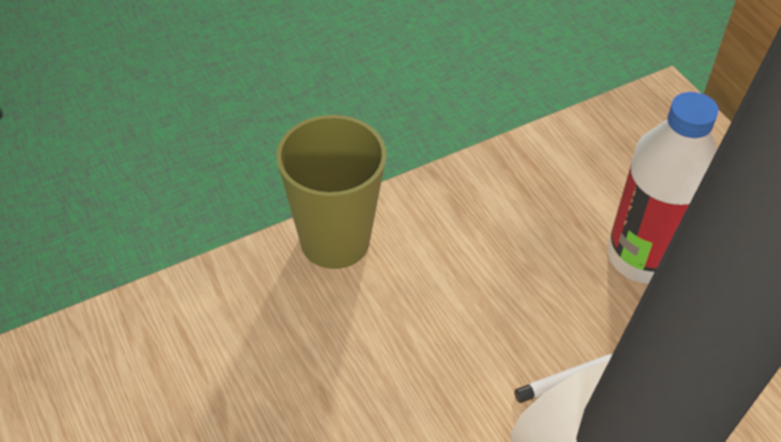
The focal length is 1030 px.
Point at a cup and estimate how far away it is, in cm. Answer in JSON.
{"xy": [332, 168], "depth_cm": 77.1}
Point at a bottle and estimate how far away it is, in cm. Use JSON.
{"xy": [661, 185], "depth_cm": 69.0}
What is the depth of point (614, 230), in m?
0.765
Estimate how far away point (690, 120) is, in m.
0.661
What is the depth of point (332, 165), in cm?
76.8
